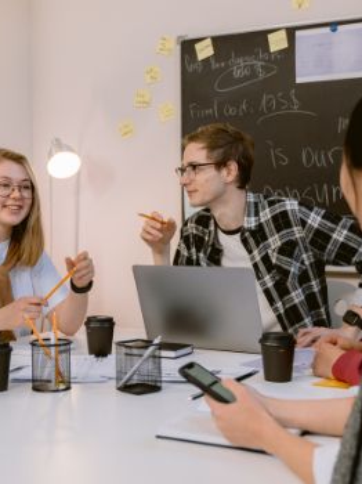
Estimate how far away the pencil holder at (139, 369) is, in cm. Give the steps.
Endpoints: (139, 339), (139, 394)
True span ≈ 10.9 cm
Span in pixels = 394 − 339 = 55 px
Focal length ≈ 740 px
Depth = focal length × true span / span in pixels = 740 × 10.9 / 55 = 146.7 cm
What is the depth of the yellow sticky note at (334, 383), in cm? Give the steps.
Endpoints: (313, 383), (351, 386)
True span ≈ 7.7 cm
Span in pixels = √((351 − 313)² + (386 − 383)²) = 38 px
Depth = focal length × true span / span in pixels = 740 × 7.7 / 38 = 149.9 cm
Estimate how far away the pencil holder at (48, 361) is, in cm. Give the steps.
Endpoints: (49, 337), (49, 392)
True span ≈ 10.9 cm
Span in pixels = 392 − 337 = 55 px
Depth = focal length × true span / span in pixels = 740 × 10.9 / 55 = 146.7 cm
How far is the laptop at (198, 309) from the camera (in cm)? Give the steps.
Endpoints: (139, 306), (260, 312)
True span ≈ 29.5 cm
Span in pixels = √((260 − 139)² + (312 − 306)²) = 121 px
Depth = focal length × true span / span in pixels = 740 × 29.5 / 121 = 180.4 cm
